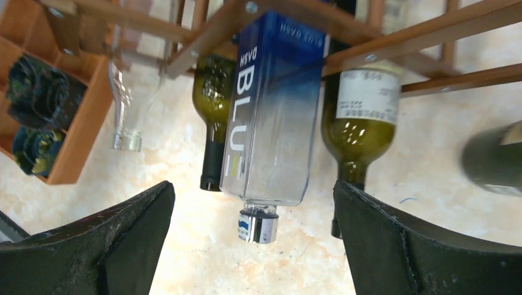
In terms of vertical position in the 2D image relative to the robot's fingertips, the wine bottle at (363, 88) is further up.
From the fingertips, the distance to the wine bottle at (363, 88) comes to 15.5 centimetres.
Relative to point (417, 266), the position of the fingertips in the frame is higher.
